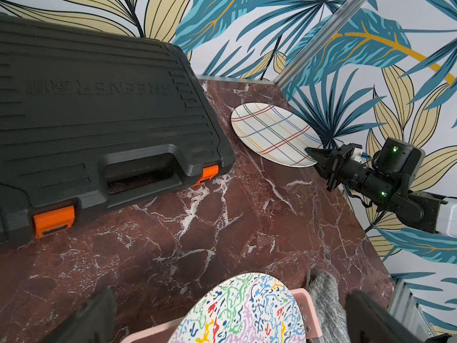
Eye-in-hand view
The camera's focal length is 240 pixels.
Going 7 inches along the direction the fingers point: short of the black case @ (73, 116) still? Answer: Yes
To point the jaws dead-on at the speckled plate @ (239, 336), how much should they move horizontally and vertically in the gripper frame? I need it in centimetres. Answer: 1.5 centimetres right, then 23.4 centimetres down
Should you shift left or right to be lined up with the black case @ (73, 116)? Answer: Left
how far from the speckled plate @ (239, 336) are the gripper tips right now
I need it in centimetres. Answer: 26.3 centimetres
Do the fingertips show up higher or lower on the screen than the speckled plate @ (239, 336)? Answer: Higher
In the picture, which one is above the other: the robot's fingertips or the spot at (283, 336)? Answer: The robot's fingertips
